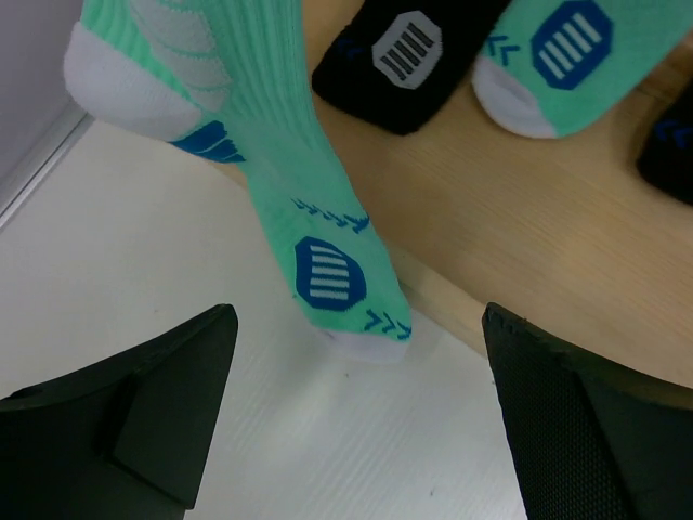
[request] How far into the scene is pixel column 91, row 257, counting from the camera?
(1) 298 millimetres (2) 511 millimetres
[reply] (1)
[request] From the camera's viewpoint, is pixel column 151, row 414 closer in than pixel column 148, row 322?
(1) No (2) Yes
[reply] (2)
[request] What is the distance between pixel column 227, row 271 and pixel column 226, row 397, measured point to point?
(1) 159 millimetres (2) 83 millimetres
[reply] (2)
[request] Find the real distance, not the image one, between pixel column 279, row 278 and pixel column 148, row 322.
(1) 32 millimetres (2) 94 millimetres (3) 54 millimetres
[reply] (2)
[request] What is the depth value of pixel column 227, row 271?
(1) 289 millimetres (2) 141 millimetres
[reply] (1)
[request] Can you measure pixel column 151, row 414 to pixel column 91, row 257?
(1) 252 millimetres (2) 130 millimetres (3) 67 millimetres (4) 490 millimetres
[reply] (1)
